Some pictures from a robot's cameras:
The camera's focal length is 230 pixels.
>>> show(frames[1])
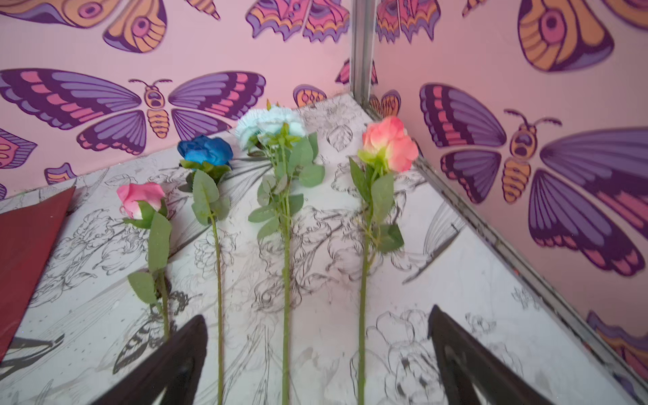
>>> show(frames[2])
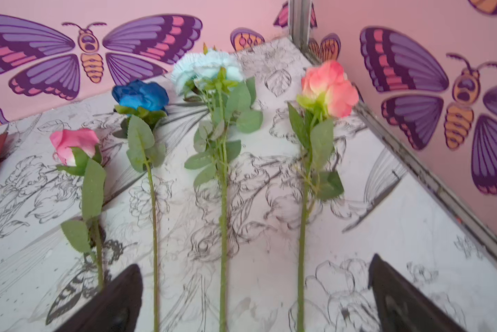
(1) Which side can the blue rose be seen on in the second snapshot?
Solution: left
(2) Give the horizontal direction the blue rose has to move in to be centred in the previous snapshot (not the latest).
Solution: right
